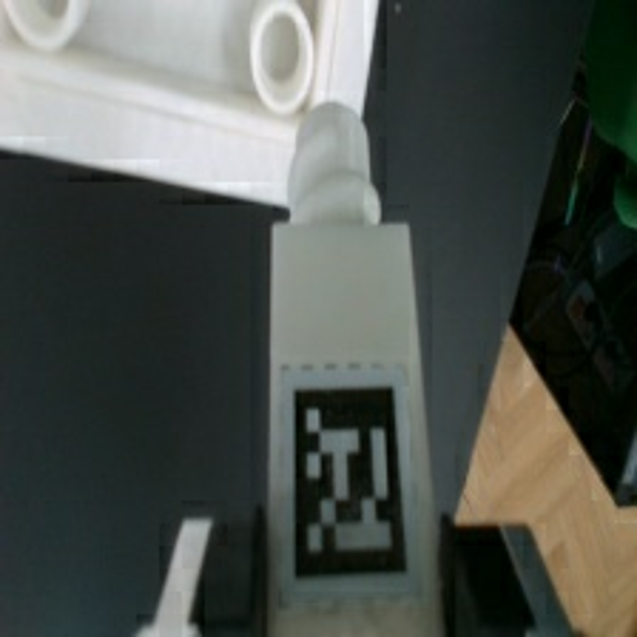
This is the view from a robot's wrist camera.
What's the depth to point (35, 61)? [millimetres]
214mm
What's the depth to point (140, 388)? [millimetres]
301mm
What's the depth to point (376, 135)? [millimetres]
284mm
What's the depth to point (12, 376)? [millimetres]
282mm
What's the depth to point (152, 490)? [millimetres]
325mm
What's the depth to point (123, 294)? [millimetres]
281mm
